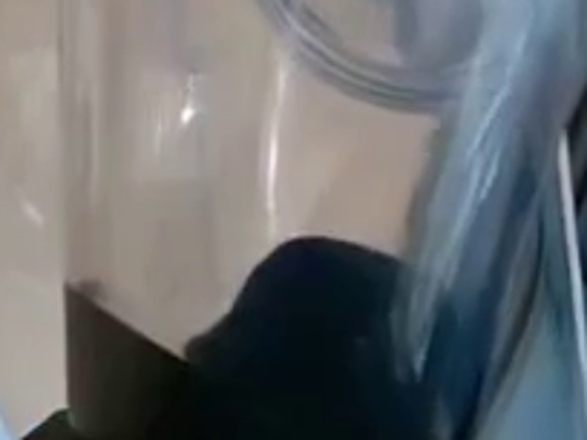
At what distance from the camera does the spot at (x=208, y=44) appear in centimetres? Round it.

20

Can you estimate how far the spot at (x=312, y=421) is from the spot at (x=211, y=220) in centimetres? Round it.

13

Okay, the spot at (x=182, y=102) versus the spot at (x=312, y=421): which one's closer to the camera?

spot at (x=312, y=421)

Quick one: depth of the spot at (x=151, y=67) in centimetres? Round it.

20

